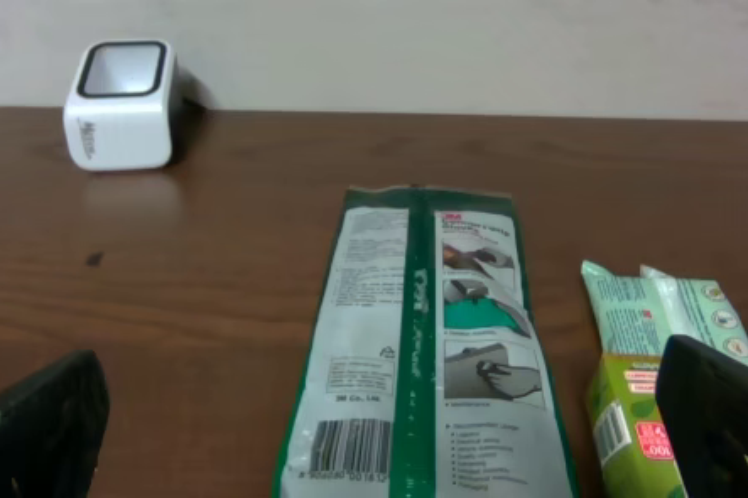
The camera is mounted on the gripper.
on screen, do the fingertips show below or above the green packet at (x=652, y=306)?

below

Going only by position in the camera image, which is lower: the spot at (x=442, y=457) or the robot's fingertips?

the spot at (x=442, y=457)

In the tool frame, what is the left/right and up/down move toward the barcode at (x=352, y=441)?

left: 1.0 cm, down: 14.0 cm

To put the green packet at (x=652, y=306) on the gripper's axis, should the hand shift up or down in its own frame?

down

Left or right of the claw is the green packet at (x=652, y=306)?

right

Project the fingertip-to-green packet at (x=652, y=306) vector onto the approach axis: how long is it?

19.2 cm

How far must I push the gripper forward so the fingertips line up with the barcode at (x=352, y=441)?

11.1 cm

